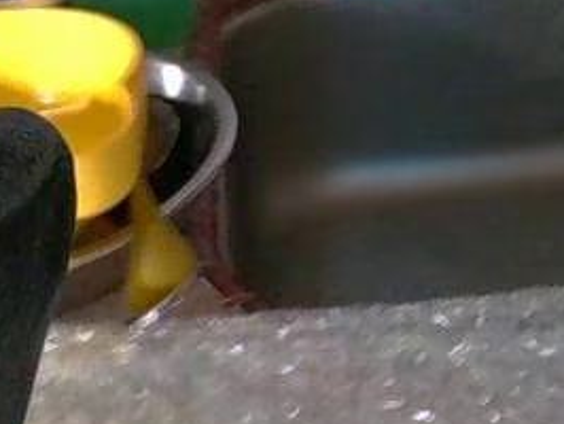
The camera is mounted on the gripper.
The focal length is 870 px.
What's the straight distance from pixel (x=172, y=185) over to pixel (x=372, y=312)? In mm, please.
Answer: Roughly 86 millimetres in a straight line.
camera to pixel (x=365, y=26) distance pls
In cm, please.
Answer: That's 50.5 centimetres.
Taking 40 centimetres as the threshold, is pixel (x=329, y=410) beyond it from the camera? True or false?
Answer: False
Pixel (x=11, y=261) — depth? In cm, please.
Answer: 8.3 centimetres from the camera.
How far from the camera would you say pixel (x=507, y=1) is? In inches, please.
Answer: Approximately 19.8 inches.
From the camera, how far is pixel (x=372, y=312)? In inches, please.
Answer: About 8.5 inches.
